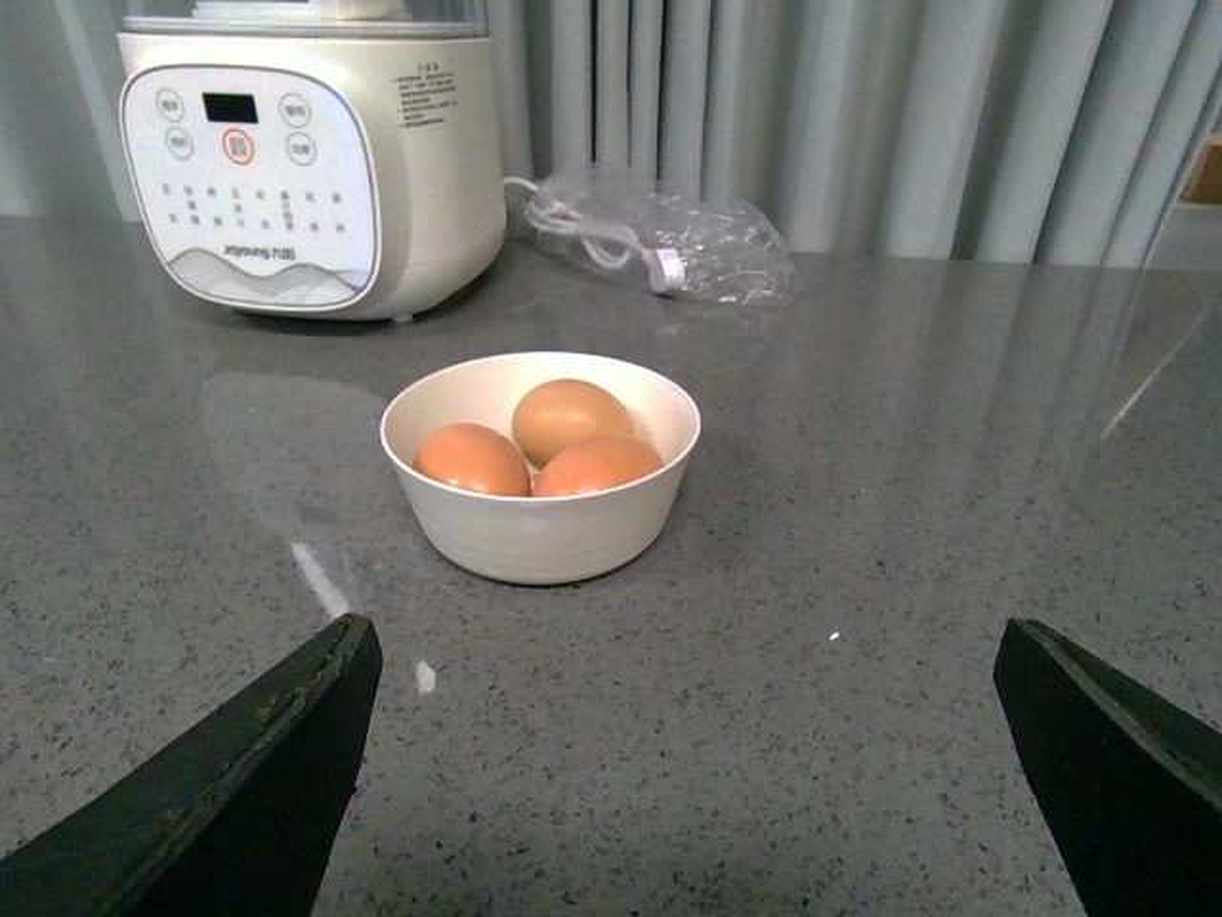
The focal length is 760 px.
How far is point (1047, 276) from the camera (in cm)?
62.8
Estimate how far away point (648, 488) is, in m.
0.253
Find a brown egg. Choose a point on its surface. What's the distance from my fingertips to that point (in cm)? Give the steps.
Where the fingertips would meet: pixel (672, 638), depth ≈ 10.0 cm
Brown egg: pixel (468, 457), depth ≈ 27.0 cm
Ahead = object depth − fingertip depth = 27.0 − 10.0 = 17.0 cm
Right of the fingertips ≈ -5.9 cm
Down from the fingertips ≈ -2.6 cm
Total distance = √(ahead² + right² + down²) = √(17.0² + (-5.9)² + (-2.6)²) = 18.2 cm
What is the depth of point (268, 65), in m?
0.388
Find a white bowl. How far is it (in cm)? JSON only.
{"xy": [516, 539], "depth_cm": 25.0}
